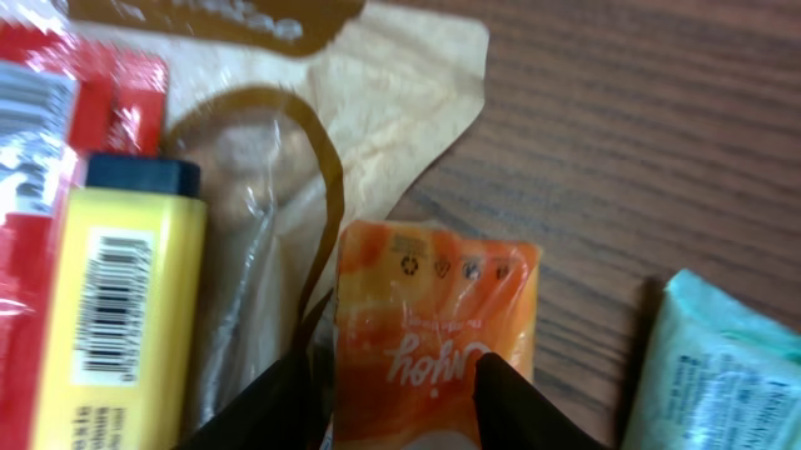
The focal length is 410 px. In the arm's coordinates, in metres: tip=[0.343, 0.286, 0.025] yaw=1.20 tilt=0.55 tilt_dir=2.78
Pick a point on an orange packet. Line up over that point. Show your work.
Orange packet: pixel (438, 289)
Going straight down, the gripper lands at: (396, 372)
Gap right in the image: about 0.009 m
Gap up in the image: about 0.020 m
Image right, in the arm's axes = (cos(yaw), sin(yaw)) = (cos(1.20), sin(1.20)) = (0.362, 0.932)
Image up, in the arm's axes = (-sin(yaw), cos(yaw)) = (-0.932, 0.362)
Move = gap right * image right + gap up * image up = 0.009 * (0.362, 0.932) + 0.020 * (-0.932, 0.362) = (-0.015, 0.016) m
Goal = tip + move = (0.343, 0.286) + (-0.015, 0.016) = (0.328, 0.302) m
Distance to move = sqrt((-0.015)^2 + 0.016^2) = 0.022 m
Lined up to begin with (within 0.02 m)? 0.022 >= 0.02, so no
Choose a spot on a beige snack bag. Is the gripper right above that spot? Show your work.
Beige snack bag: pixel (307, 76)
Going straight down, the gripper lands at: (396, 372)
Gap right in the image: about -0.021 m
Gap up in the image: about 0.068 m
Image right, in the arm's axes = (cos(yaw), sin(yaw)) = (cos(1.20), sin(1.20)) = (0.362, 0.932)
Image up, in the arm's axes = (-sin(yaw), cos(yaw)) = (-0.932, 0.362)
Move = gap right * image right + gap up * image up = -0.021 * (0.362, 0.932) + 0.068 * (-0.932, 0.362) = (-0.071, 0.005) m
Goal = tip + move = (0.343, 0.286) + (-0.071, 0.005) = (0.272, 0.291) m
Distance to move = sqrt((-0.071)^2 + 0.005^2) = 0.071 m
Lined up (within 0.02 m)? 0.071 >= 0.02, so no
